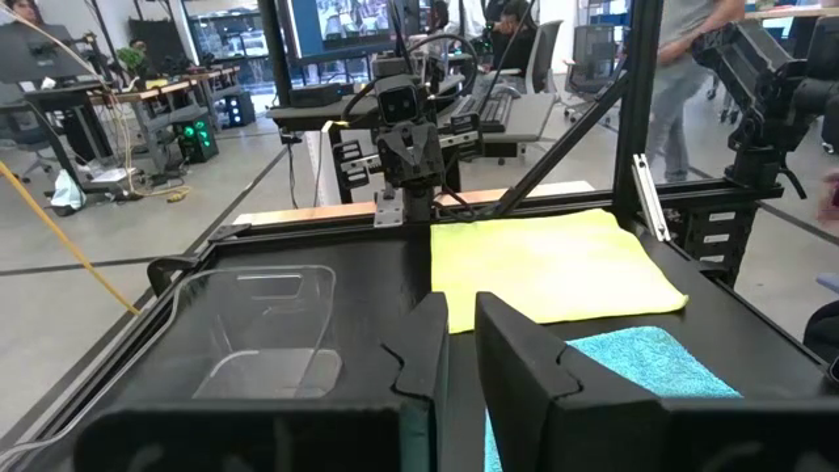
tip-to-turquoise towel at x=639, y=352 offset: 0.210 metres right, 0.201 metres down and 0.272 metres forward
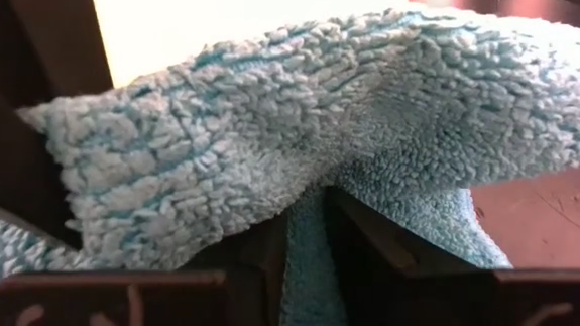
tip-to-towel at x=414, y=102 offset: 0.024 metres right, 0.038 metres up and 0.017 metres back
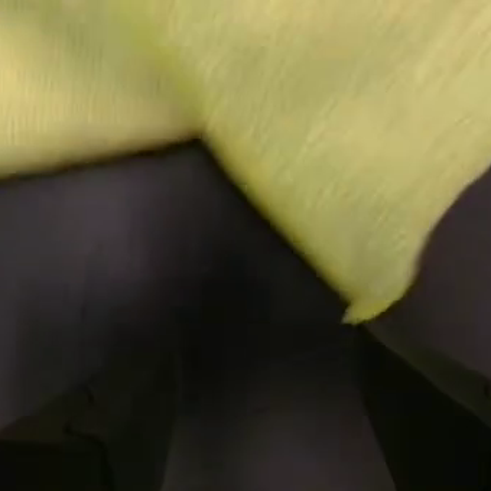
tip-to-green towel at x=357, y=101 offset: 0.021 metres right, 0.054 metres up and 0.022 metres forward
